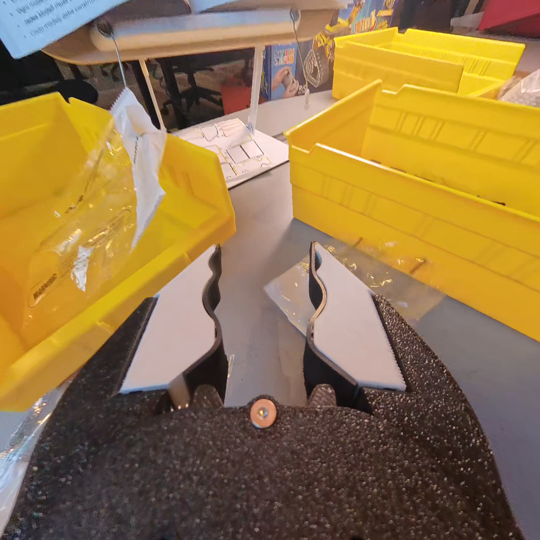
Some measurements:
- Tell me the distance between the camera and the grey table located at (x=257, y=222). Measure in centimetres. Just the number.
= 28.9
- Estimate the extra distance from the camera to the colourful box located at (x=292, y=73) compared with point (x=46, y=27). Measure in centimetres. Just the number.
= 34.5
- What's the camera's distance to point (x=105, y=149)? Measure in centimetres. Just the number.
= 23.1
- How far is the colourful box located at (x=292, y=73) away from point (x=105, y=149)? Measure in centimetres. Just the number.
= 49.4
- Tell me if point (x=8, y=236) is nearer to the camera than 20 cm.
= No.
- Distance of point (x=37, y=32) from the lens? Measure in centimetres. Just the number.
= 17.9
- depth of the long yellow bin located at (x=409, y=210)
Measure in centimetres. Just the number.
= 18.4
